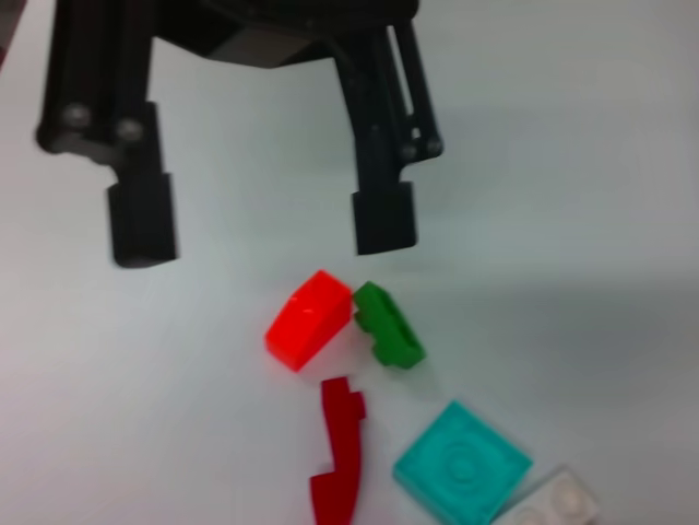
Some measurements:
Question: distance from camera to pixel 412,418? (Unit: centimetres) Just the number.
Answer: 22.6

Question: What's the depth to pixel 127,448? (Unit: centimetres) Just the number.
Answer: 22.0

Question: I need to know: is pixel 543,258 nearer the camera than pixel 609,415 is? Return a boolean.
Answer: false

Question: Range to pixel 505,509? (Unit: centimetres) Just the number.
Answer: 20.6

